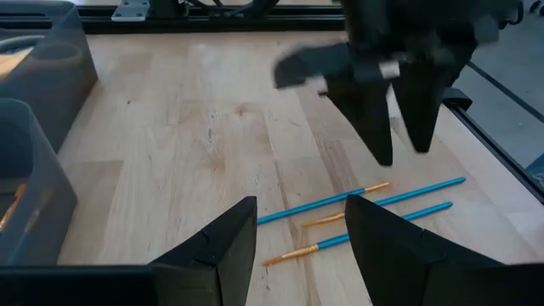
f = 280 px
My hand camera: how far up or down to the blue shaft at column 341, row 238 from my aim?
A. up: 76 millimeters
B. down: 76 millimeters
B

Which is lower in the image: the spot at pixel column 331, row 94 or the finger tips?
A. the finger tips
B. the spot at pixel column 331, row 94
A

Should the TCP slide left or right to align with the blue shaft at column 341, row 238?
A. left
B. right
B

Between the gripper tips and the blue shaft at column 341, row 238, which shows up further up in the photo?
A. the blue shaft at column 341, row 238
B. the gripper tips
B

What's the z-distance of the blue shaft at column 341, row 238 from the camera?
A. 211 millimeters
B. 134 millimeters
A

